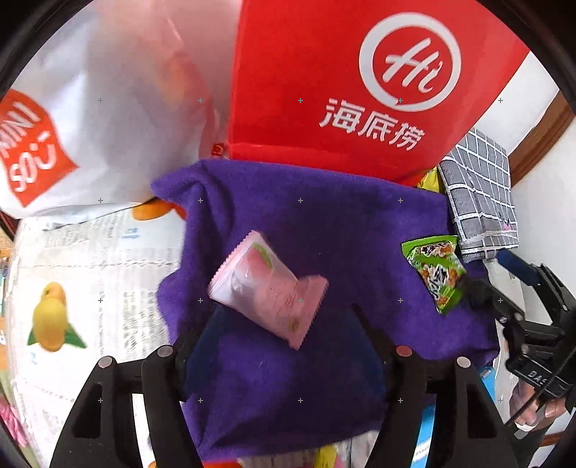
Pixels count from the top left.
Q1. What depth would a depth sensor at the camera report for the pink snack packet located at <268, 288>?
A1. It's about 0.141 meters away.

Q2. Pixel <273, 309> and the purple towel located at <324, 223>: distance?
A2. Estimated: 0.094 meters.

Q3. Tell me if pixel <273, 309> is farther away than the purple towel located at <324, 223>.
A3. No.

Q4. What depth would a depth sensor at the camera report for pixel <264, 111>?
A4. Roughly 0.131 meters.

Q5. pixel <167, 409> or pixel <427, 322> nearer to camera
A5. It's pixel <167, 409>.

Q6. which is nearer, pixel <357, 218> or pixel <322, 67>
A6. Closer: pixel <322, 67>

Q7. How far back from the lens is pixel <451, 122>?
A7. Looks like 0.130 meters.

